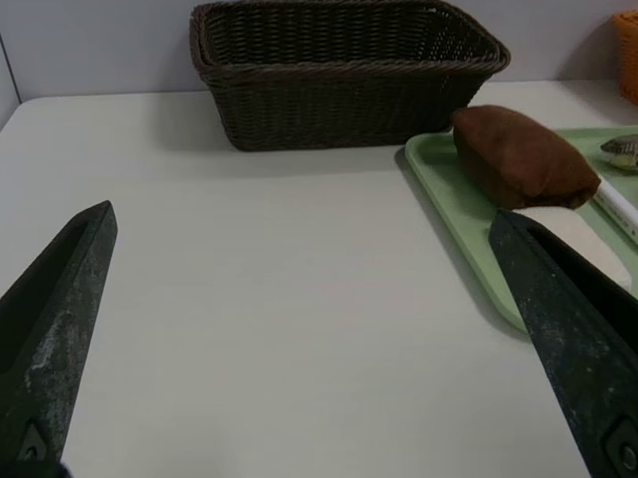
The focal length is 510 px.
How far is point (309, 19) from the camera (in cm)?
58.5
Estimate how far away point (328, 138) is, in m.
0.512
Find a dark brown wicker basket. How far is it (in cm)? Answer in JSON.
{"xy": [345, 70], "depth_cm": 43.2}
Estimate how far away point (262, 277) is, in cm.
37.6
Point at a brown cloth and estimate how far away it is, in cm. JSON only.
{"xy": [530, 170], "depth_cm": 38.9}
